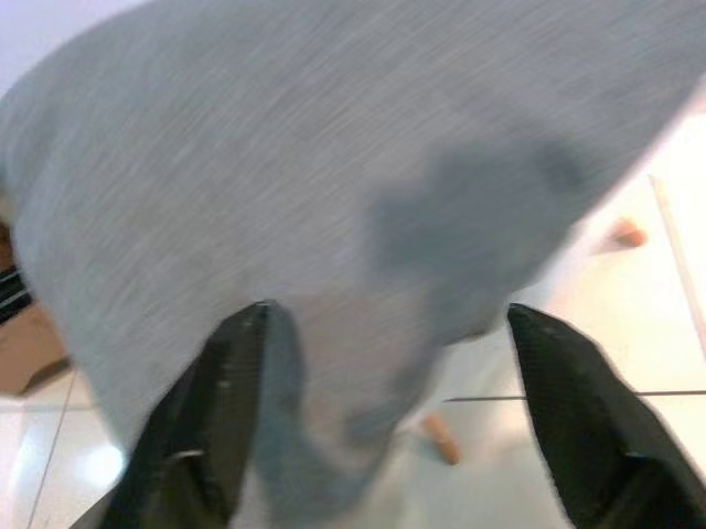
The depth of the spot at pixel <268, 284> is 5 inches.
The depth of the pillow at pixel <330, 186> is 5 inches.
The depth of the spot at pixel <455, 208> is 5 inches.
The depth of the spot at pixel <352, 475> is 5 inches.
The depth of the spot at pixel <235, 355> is 3 inches.
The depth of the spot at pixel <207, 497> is 3 inches.
